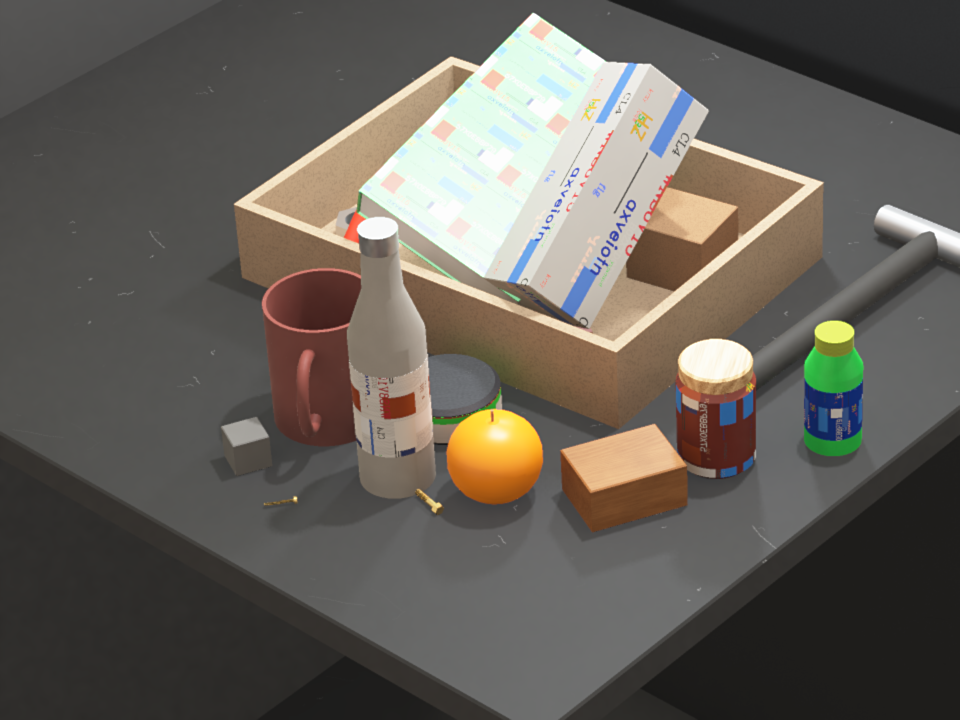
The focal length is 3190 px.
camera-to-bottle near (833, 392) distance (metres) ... 2.47
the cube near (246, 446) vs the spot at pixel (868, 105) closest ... cube near (246, 446)
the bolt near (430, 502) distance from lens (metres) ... 2.47
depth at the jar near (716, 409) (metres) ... 2.44
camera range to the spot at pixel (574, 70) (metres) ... 2.72
